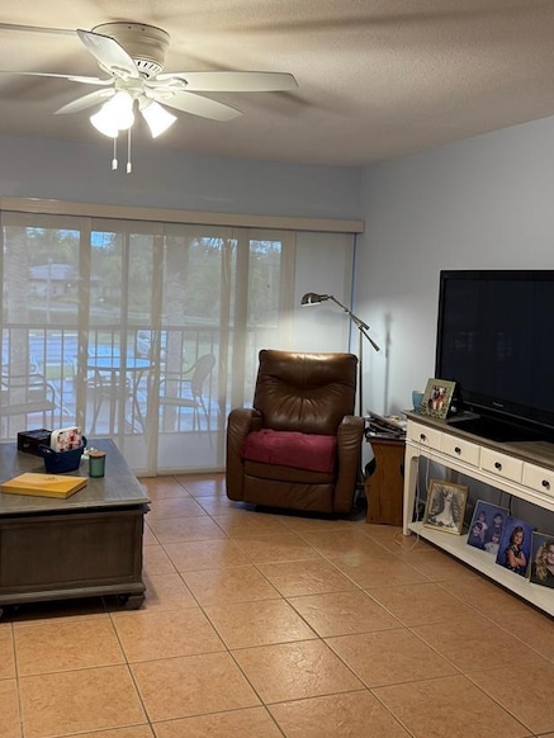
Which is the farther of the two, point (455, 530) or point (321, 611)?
point (455, 530)

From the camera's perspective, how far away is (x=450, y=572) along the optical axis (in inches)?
155

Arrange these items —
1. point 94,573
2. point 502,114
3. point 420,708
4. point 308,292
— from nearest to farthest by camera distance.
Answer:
point 420,708
point 94,573
point 502,114
point 308,292

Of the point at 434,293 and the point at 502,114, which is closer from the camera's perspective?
the point at 502,114

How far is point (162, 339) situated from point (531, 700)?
3447 mm

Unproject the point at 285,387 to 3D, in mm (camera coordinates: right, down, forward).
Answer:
(58, 123, 5164)

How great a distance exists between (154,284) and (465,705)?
350 centimetres

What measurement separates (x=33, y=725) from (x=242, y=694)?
2.33ft

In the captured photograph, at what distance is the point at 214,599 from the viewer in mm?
3447

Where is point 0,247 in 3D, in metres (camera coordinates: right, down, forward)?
(-1.84, -0.81, 4.88)

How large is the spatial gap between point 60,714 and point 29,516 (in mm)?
859

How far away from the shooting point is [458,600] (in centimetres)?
359

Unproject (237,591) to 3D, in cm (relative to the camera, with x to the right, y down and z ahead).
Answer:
(-19, 104, 355)

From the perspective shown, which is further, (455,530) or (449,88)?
(455,530)

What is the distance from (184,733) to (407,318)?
11.0ft

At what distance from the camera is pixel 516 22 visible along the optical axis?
2525 millimetres

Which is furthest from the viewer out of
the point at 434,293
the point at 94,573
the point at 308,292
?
the point at 308,292

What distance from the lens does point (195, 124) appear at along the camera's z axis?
430 cm

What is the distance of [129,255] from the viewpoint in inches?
205

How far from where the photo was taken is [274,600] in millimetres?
3467

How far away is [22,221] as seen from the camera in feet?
16.1

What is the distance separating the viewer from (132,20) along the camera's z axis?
2552 millimetres

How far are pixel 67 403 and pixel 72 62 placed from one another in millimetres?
2681
